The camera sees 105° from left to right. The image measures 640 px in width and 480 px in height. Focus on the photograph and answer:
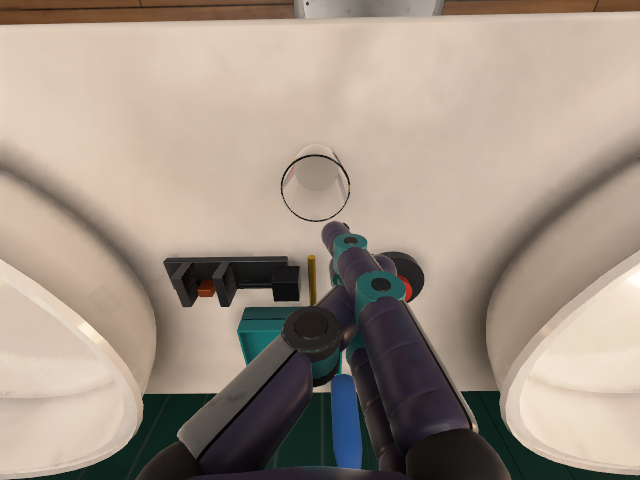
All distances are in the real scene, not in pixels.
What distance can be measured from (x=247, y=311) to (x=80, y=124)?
1.152 feet

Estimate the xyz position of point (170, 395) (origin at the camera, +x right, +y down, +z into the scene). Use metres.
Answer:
(-0.622, 0.647, 1.021)

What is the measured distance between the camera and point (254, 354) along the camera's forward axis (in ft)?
1.565

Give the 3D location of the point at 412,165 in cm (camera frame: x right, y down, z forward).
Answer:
(12.4, -10.0, 32.9)

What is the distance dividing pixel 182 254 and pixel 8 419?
66.3cm

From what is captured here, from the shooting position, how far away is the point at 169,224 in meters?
0.374

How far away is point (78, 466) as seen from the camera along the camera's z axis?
19.07 inches

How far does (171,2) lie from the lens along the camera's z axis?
876 mm

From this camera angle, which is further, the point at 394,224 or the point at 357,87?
the point at 394,224

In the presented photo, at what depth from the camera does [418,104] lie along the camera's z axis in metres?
0.293

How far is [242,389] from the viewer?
0.184ft

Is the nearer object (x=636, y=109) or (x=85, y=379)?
(x=636, y=109)

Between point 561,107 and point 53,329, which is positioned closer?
point 561,107

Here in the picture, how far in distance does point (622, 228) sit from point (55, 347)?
926mm

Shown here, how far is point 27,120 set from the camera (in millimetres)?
301

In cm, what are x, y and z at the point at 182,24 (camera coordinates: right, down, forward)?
(-14.4, -22.5, 25.7)

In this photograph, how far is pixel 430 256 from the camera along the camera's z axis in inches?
15.87

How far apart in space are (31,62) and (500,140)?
0.556m

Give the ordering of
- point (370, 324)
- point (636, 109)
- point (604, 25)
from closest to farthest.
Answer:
1. point (370, 324)
2. point (604, 25)
3. point (636, 109)

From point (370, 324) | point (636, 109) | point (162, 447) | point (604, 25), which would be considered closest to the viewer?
point (370, 324)

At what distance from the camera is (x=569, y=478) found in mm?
783

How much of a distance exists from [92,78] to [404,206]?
0.413m

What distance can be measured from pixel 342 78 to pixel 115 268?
1.352 feet
